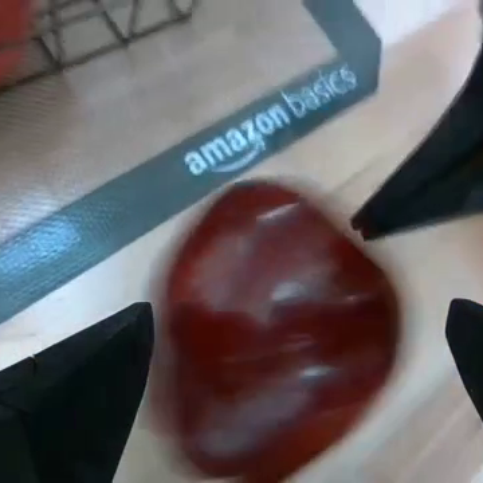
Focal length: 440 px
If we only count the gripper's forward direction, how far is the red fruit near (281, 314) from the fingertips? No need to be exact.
2 cm in the pointing direction.

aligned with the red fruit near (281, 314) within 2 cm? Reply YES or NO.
YES

